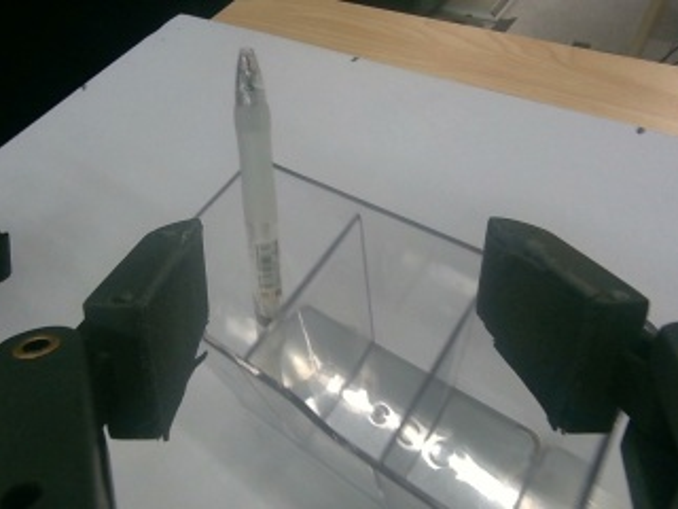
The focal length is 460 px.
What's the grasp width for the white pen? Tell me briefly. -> Something like 1.2 cm.
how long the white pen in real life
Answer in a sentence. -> My estimate is 9.7 cm.
